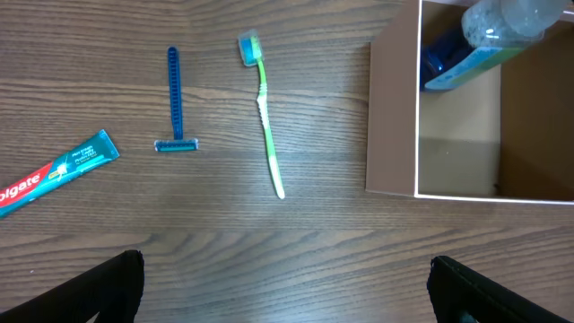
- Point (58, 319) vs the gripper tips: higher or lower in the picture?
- Lower
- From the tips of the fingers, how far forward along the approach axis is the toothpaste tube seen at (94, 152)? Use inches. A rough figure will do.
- 8 in
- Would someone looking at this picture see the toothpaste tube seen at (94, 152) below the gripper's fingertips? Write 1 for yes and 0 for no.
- 0
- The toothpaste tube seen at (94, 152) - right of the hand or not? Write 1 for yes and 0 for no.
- 0
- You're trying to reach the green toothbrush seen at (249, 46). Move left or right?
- Left
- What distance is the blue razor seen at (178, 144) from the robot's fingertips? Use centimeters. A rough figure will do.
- 25 cm
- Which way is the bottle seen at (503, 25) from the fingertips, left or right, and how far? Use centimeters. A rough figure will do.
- 18 cm to the right
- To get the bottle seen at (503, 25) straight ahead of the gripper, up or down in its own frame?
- Up
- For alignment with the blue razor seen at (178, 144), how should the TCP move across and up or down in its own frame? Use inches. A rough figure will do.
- 5 in to the left; 2 in down
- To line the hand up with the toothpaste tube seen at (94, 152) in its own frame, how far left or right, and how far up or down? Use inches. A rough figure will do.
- 8 in to the left; 2 in down
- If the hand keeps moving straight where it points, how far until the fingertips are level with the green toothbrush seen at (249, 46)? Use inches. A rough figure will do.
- 11 in
